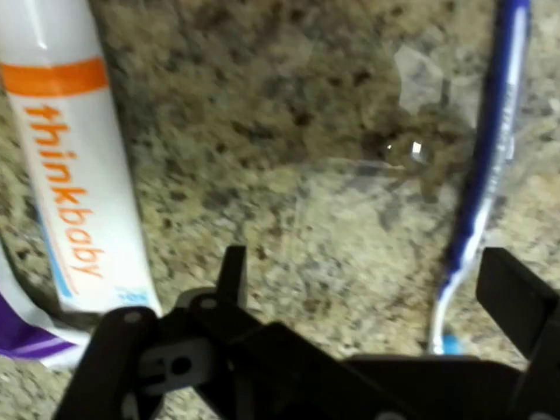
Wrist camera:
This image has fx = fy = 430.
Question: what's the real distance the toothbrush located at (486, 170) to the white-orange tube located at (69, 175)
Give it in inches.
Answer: 6.8 in.

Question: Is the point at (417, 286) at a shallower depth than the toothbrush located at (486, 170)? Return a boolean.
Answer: False

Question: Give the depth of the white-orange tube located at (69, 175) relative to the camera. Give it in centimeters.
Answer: 17.7 cm.

